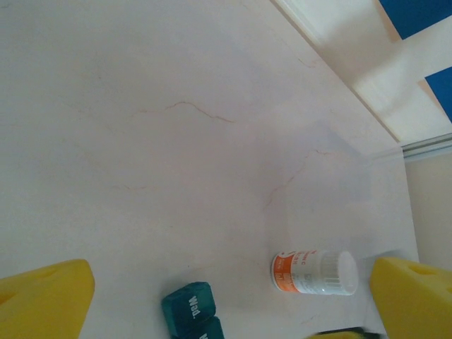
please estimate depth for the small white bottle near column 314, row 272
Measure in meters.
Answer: 0.273 m
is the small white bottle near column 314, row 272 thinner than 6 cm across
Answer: Yes
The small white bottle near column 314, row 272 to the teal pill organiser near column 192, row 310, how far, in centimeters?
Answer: 12.8 cm
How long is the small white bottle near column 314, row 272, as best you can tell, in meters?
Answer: 0.089 m
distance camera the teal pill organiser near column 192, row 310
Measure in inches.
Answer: 8.4 in
